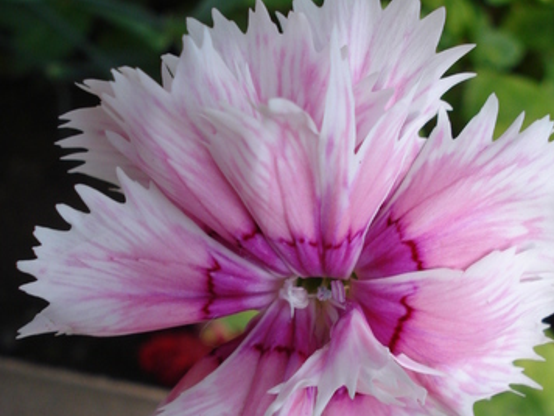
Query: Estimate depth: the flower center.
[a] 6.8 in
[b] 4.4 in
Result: [b] 4.4 in
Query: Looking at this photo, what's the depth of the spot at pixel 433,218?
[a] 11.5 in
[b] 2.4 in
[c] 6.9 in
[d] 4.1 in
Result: [d] 4.1 in
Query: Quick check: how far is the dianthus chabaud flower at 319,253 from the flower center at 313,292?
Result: 0.3 in
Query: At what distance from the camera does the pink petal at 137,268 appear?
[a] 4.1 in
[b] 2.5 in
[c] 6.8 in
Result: [a] 4.1 in
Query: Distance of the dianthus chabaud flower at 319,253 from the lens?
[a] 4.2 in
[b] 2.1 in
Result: [a] 4.2 in
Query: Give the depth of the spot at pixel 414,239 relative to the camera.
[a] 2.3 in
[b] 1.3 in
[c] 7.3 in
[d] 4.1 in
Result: [d] 4.1 in
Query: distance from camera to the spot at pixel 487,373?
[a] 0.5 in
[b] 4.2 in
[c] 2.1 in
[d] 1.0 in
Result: [b] 4.2 in
